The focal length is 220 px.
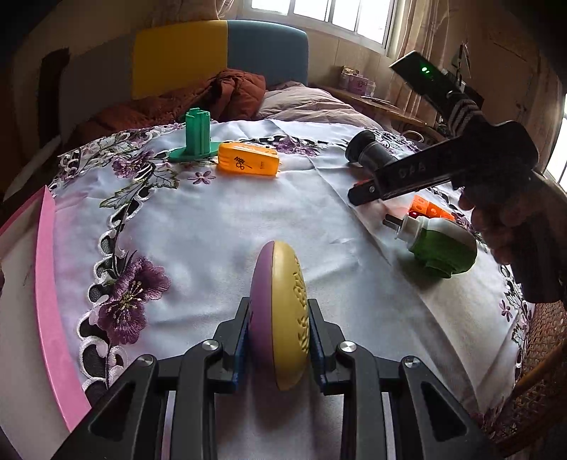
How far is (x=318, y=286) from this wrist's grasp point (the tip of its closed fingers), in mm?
29

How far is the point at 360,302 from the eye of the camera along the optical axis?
0.135 m

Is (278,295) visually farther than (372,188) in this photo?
No

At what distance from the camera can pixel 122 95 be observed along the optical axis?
0.511 metres

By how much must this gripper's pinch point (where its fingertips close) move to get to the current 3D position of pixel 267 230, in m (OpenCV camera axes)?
(-0.009, -0.048, 0.039)

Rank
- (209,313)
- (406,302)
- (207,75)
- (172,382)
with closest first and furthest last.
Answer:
(172,382)
(209,313)
(406,302)
(207,75)

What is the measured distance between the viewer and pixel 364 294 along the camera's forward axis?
140 millimetres

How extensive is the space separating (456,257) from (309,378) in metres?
0.140

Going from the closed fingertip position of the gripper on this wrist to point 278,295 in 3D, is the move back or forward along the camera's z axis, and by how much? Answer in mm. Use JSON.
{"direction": "back", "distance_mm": 44}

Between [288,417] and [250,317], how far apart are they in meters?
0.055

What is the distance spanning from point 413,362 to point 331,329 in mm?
39

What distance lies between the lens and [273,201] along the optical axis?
19.7cm

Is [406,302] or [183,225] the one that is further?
[183,225]

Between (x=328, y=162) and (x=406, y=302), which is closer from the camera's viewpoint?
(x=406, y=302)

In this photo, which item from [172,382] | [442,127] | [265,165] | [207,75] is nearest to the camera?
[172,382]

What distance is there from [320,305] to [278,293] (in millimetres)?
53

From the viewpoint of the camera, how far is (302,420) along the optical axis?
0.081 meters

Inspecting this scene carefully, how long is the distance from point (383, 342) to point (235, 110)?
0.602 meters

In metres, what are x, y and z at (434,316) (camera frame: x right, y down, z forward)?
(0.120, 0.053, 0.130)

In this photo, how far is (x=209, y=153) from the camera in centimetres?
23.9

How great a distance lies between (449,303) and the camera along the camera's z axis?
0.459 feet

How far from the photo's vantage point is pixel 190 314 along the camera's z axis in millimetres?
112

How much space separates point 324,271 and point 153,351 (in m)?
0.120

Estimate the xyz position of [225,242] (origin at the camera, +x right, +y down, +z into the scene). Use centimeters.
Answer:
(-3.8, -0.4, 15.4)

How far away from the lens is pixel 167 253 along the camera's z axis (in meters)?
0.138

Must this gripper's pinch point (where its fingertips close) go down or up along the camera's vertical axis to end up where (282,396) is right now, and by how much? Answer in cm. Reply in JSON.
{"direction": "down", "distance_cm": 3.9}

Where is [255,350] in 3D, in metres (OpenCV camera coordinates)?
(-0.010, 0.043, 0.083)
